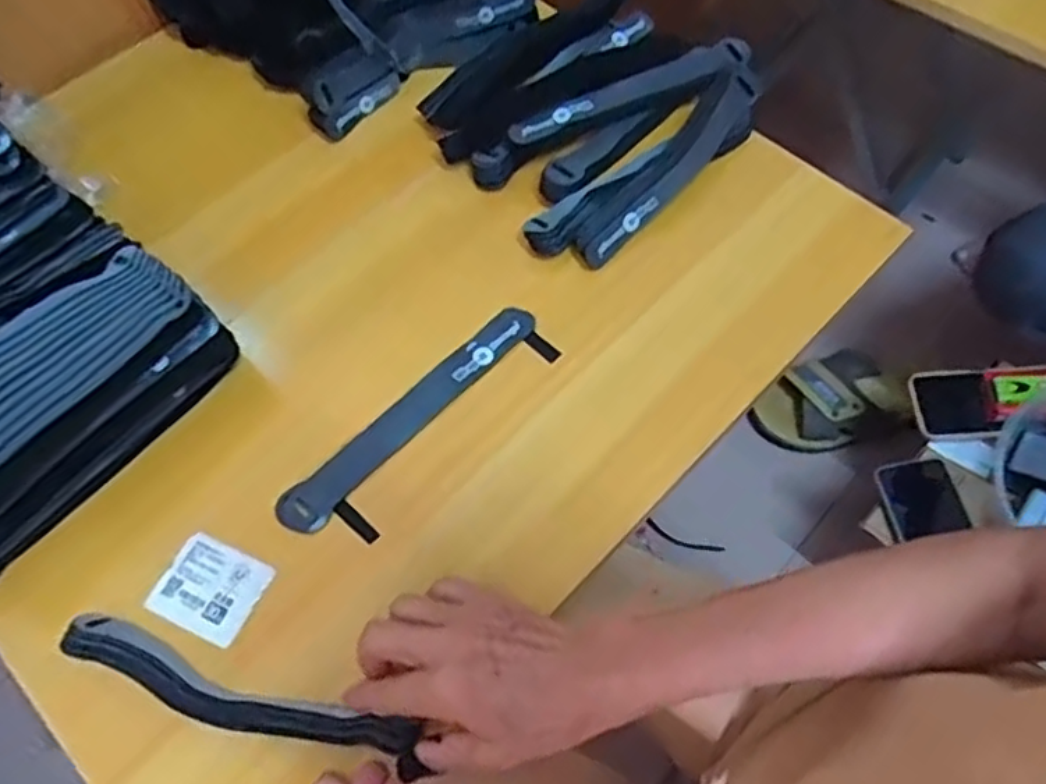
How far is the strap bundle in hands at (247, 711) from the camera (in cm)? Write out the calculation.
Edge pixels: (60, 642), (431, 771)
Physical span ≈ 20.4 cm
Span in the image = √((431 - 60)² + (771 - 642)²) = 393 px
Focal length ≈ 780 px
Depth = focal length × physical span / span in the image = 780 × 20.4 / 393 = 40.5 cm
